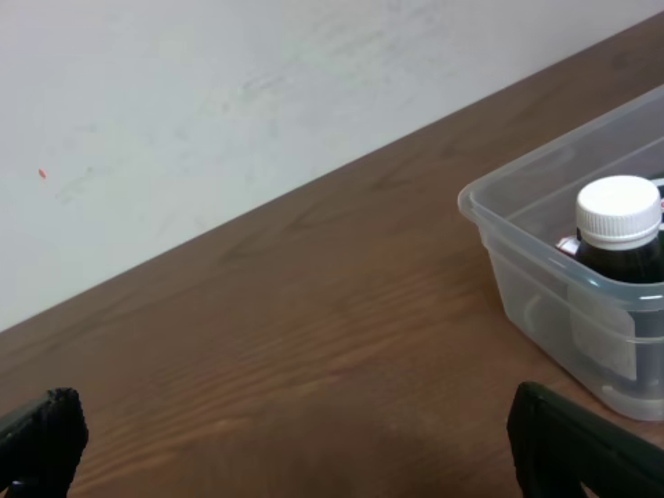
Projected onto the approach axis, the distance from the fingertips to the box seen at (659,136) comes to 8.9 inches.
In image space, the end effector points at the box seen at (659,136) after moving up.
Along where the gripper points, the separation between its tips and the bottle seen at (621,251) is 4.2 inches.
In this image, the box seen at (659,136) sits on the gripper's right.
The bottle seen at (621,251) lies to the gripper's right.
